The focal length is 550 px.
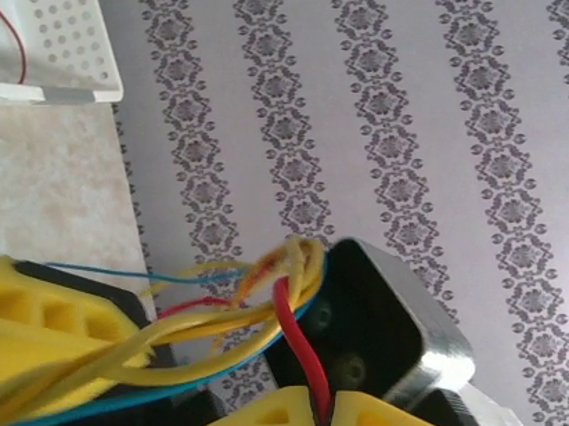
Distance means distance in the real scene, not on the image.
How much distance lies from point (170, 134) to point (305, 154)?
19.5cm

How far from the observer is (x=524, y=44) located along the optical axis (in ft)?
2.255

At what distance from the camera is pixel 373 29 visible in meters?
0.729

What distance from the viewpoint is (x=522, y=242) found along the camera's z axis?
2.251 feet

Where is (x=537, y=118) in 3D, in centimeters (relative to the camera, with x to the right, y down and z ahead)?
(32.7, -12.3, 68.3)

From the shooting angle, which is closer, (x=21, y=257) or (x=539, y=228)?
(x=21, y=257)

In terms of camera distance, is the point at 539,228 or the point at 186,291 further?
the point at 186,291

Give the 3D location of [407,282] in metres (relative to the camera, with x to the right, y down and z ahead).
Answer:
(0.032, 0.018, 0.141)

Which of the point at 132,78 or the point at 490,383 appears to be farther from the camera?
the point at 132,78

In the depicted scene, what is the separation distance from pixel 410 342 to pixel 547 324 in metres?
0.651

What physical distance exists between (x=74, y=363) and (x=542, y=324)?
0.681 metres

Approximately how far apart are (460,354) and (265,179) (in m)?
0.644

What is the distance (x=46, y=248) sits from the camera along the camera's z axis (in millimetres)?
524

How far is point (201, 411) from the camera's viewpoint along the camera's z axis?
0.146m

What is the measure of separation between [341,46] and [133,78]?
0.301 m

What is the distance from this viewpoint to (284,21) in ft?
2.477

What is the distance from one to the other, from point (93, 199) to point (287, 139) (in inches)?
10.52

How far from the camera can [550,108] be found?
680mm

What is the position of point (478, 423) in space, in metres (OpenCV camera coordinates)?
(0.045, 0.049, 0.122)

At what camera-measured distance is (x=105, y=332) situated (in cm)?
14.2

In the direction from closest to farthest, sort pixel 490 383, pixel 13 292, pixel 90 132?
pixel 13 292 < pixel 90 132 < pixel 490 383

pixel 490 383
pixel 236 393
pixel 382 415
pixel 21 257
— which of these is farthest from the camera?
pixel 236 393

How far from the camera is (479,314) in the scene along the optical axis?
697mm
